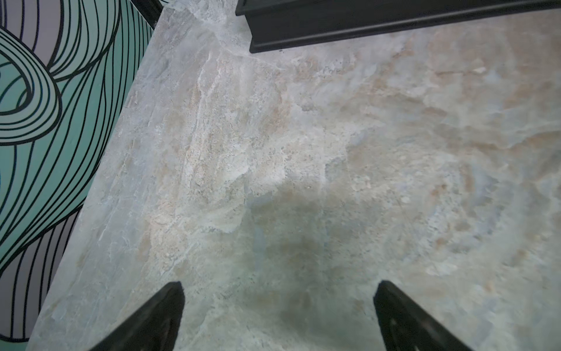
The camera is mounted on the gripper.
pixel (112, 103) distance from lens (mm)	280
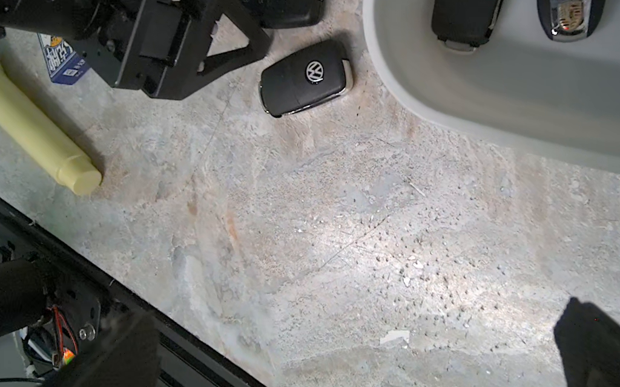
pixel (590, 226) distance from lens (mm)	191
